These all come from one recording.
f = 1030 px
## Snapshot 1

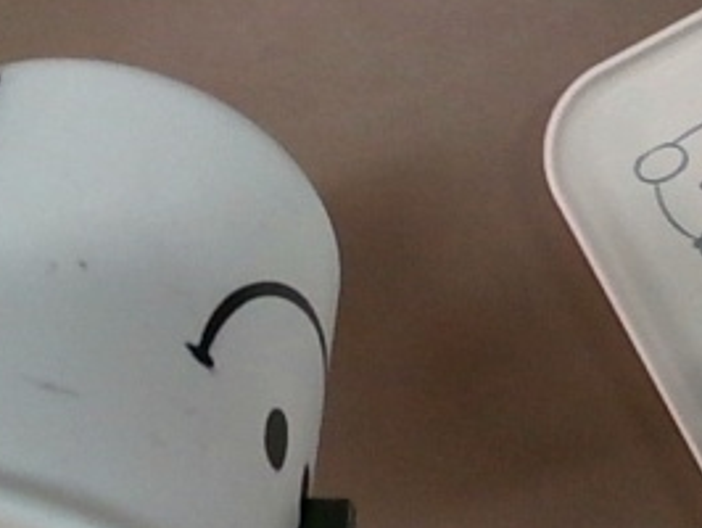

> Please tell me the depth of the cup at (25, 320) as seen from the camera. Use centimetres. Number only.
12.4
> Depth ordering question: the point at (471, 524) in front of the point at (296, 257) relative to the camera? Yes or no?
no
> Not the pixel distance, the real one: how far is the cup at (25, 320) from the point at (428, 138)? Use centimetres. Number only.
26.3
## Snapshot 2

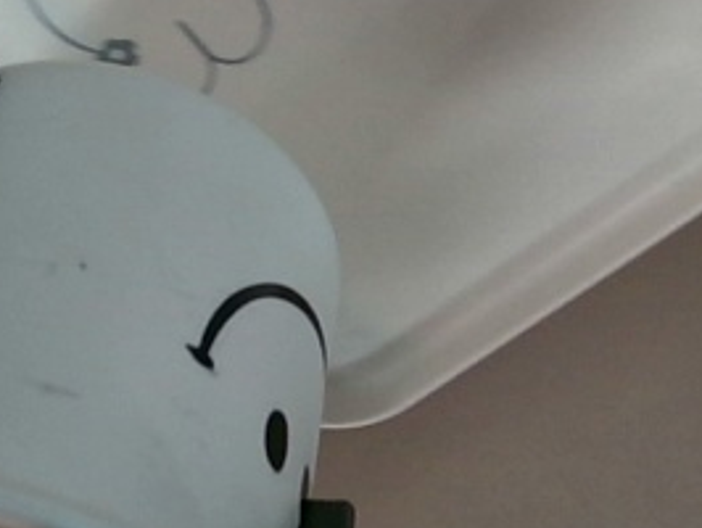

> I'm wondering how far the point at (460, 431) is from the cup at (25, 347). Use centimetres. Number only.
26.0
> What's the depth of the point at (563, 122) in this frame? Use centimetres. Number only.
30.5
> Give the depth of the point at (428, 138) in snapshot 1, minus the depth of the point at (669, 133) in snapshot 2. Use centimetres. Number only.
5.9
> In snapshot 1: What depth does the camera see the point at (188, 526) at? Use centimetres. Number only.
12.3
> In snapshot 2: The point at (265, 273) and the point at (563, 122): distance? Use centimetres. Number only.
18.0
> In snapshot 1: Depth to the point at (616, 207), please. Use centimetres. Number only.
36.4
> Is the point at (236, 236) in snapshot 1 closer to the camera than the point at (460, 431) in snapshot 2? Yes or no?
yes
